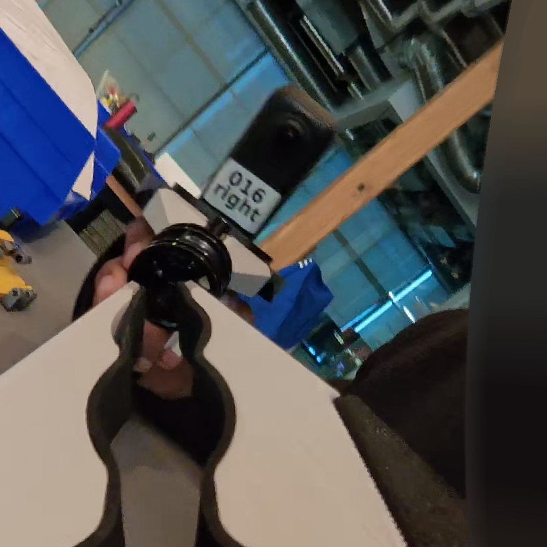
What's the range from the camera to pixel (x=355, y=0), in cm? ~479.3 centimeters
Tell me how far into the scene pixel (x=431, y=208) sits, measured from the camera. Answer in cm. ~549.1 centimeters
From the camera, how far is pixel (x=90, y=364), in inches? ~3.8 inches
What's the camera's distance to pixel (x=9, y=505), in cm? ~6.5 centimeters
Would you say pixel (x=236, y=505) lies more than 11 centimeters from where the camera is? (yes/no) no
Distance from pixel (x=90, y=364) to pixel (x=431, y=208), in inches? ~220.1 inches
